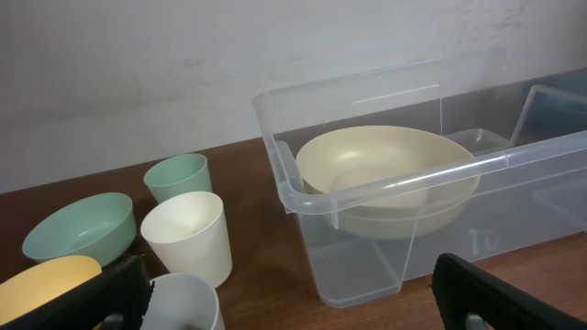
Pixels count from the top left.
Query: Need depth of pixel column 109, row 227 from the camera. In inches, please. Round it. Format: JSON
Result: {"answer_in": 17}
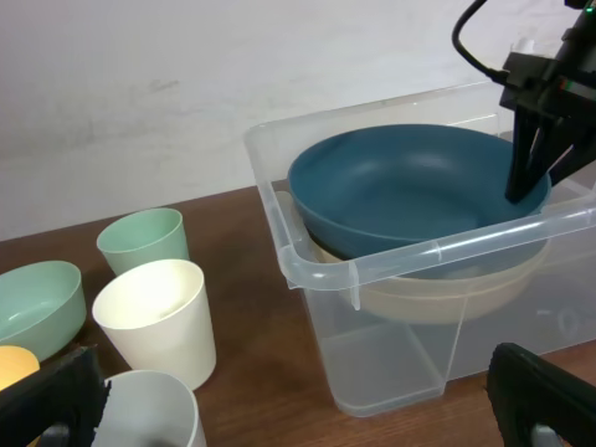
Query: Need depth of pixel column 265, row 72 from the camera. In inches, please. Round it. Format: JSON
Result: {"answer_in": 22}
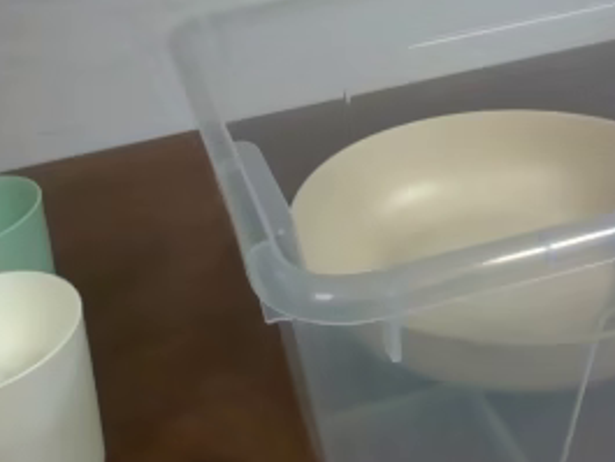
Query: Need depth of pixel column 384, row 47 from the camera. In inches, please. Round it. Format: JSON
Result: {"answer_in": 17}
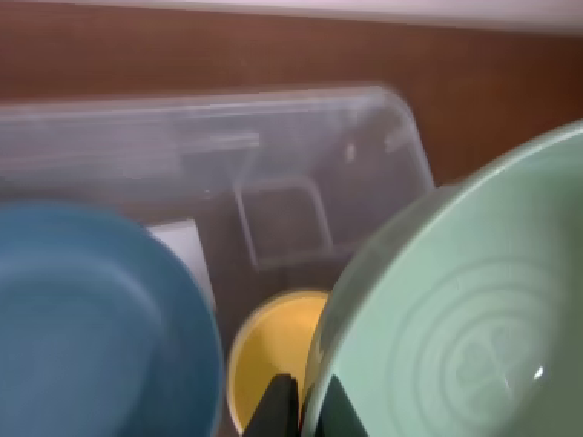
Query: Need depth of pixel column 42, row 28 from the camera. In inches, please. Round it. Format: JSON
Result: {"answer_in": 16}
